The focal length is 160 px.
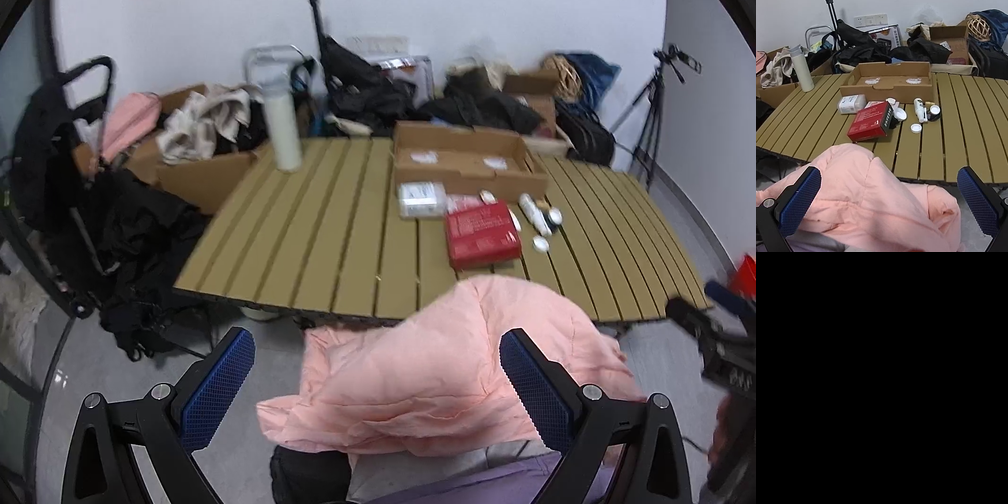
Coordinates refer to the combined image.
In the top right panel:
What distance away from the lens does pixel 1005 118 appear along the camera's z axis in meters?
0.420

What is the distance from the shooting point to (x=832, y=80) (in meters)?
0.756

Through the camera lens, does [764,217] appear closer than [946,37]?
Yes

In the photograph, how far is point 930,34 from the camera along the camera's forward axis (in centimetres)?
72.0

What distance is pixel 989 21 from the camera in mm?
710

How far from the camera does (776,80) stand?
86.3cm

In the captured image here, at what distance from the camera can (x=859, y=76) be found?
698 millimetres

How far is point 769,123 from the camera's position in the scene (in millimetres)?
567

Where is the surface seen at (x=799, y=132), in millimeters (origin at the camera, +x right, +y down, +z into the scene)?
(-272, 23, 497)

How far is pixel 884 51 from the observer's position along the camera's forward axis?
3.406 feet

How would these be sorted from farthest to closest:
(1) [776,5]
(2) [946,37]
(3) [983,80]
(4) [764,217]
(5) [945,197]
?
(1) [776,5] → (2) [946,37] → (3) [983,80] → (5) [945,197] → (4) [764,217]

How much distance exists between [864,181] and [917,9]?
1139 millimetres

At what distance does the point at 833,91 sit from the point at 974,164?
1.929 ft

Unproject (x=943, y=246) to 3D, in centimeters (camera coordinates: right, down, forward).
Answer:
(8.6, 17.6, 17.8)

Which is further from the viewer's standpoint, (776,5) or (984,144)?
(776,5)

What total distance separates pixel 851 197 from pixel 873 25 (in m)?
1.183

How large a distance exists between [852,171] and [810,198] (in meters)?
0.163
